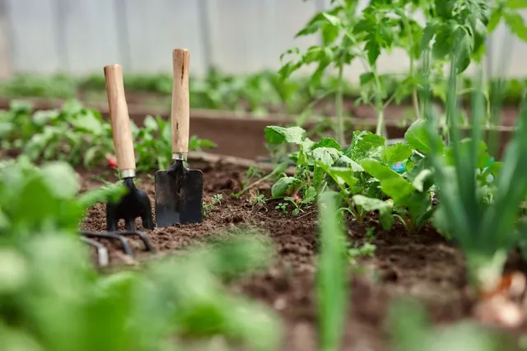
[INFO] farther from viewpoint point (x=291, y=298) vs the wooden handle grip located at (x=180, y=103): wooden handle grip located at (x=180, y=103)
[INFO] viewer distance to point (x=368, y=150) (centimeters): 111.6
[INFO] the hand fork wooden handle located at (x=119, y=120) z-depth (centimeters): 110.0
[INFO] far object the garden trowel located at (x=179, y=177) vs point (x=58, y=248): garden trowel located at (x=179, y=177)
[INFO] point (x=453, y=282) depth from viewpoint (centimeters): 87.4
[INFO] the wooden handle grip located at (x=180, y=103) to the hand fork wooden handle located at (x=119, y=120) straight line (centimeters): 9.0
